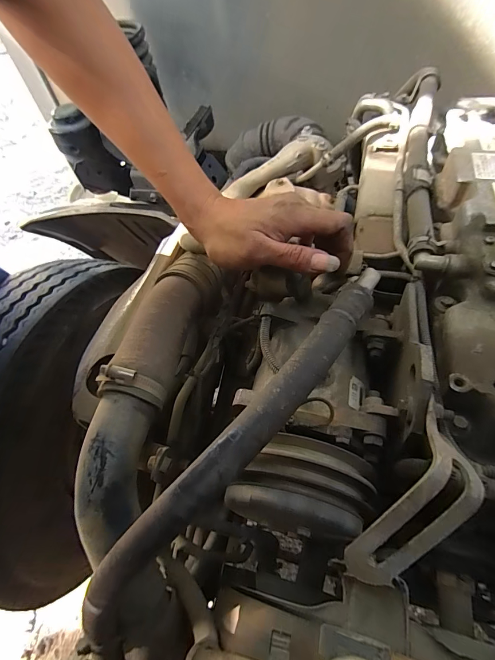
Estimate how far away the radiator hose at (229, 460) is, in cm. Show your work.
Edge pixels: (373, 271), (83, 628)
Physical span ≈ 31.2 cm
Span in pixels = √((373 - 83)² + (628 - 271)²) = 460 px
Focal length ≈ 350 px
Depth = focal length · physical span / span in pixels = 350 · 31.2 / 460 = 23.7 cm
